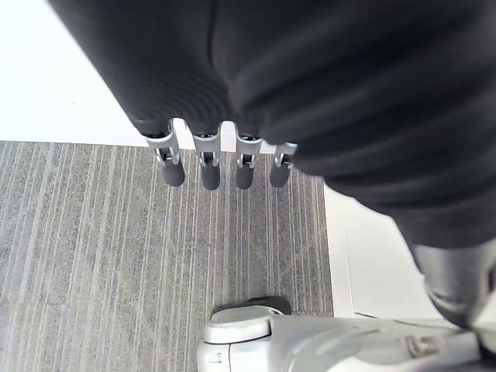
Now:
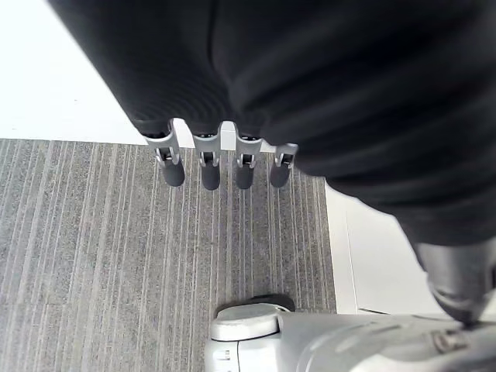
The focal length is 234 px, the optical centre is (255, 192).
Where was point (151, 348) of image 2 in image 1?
[148, 348]
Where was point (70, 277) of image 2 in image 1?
[69, 277]
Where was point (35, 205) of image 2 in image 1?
[36, 207]
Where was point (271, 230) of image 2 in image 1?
[269, 232]
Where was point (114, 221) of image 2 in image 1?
[112, 222]
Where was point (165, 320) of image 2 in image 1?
[162, 321]
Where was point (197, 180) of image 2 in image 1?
[195, 181]
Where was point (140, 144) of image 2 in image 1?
[139, 146]
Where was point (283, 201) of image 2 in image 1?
[281, 203]
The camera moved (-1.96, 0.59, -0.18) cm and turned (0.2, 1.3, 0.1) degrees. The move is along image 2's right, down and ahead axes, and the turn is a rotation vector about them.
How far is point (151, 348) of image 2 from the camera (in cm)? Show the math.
Same point in image 1: (148, 348)
Lens distortion: small
Corrected for the turn = (148, 348) rotated by (-0.2, -1.3, -0.1) degrees = (142, 351)
Parallax in x = 142 - 151 = -9 px, too small to triangulate
Depth by eye ≈ 50.5 cm
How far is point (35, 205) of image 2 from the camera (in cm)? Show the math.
Same point in image 1: (36, 207)
Lens distortion: small
Corrected for the turn = (36, 207) rotated by (-0.2, -1.3, -0.1) degrees = (26, 209)
Parallax in x = 26 - 35 = -9 px, too small to triangulate
Depth by eye ≈ 54.8 cm
